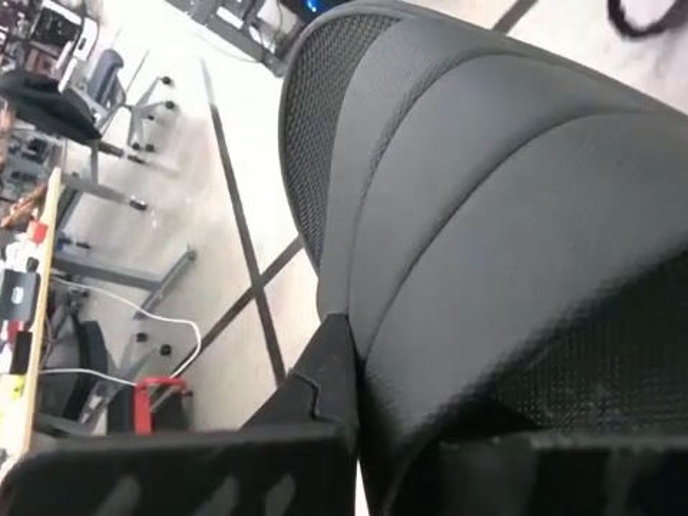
Tell me if the point at x=463, y=301 is beyond 200 millimetres from the camera. -> No.
how far away is the point at x=106, y=105 from the point at x=238, y=412
A rough figure will do. Write numbers in words. -> Two thousand seven hundred fifty-six millimetres.
Quick one: depth of the point at x=505, y=486? A rough figure will do. Write numbers in words. -> Forty-three millimetres.
Which is nearer to us in this shot, the point at x=409, y=136 or the point at x=469, y=384? -> The point at x=469, y=384.
Does the point at x=103, y=383 appear closer to the camera than the point at x=106, y=105 in this picture? -> Yes.
What's the depth of the point at x=238, y=412 in this frame? A rough figure will do. Write numbers in words. -> One thousand nine hundred eighty-seven millimetres.
what is distance between the point at x=409, y=136 and the point at x=505, y=486
A rough figure will do. Write numbers in words. -> Seventy millimetres.
